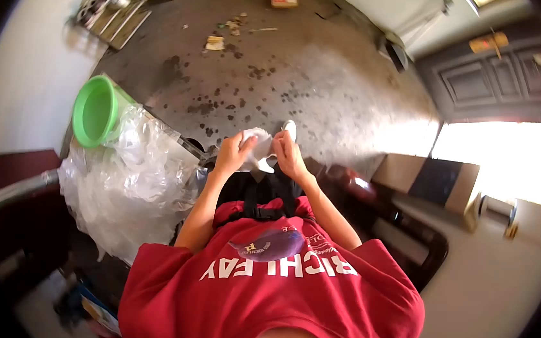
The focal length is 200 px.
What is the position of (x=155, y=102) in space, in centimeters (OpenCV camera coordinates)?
(-83.2, -46.9, 119.0)

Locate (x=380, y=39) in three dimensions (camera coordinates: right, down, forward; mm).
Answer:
(932, -1083, 1203)

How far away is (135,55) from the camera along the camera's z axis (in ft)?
3.493

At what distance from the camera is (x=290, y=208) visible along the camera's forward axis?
0.502 m

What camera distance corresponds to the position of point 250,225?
402 millimetres

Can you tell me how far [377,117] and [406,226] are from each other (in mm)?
899

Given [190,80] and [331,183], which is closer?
[331,183]

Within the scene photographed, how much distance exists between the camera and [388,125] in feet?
4.490

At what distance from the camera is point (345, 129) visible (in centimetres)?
137.1

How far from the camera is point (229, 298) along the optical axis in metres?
0.204

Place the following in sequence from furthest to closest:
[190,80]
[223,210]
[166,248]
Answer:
[190,80] → [223,210] → [166,248]

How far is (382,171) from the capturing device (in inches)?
51.92

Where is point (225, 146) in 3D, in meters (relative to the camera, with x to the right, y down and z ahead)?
(-0.112, -0.056, 0.481)

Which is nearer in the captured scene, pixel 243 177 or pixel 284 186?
pixel 284 186

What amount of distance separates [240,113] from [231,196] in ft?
2.832

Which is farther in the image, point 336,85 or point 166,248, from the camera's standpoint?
point 336,85

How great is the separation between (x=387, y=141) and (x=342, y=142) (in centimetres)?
42.2

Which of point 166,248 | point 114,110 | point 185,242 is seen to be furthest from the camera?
point 114,110

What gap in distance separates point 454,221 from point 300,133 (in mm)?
1153

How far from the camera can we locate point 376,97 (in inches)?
52.51

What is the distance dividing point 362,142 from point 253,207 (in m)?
1.206

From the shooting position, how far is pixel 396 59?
1195 millimetres

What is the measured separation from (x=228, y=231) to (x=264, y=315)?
235mm
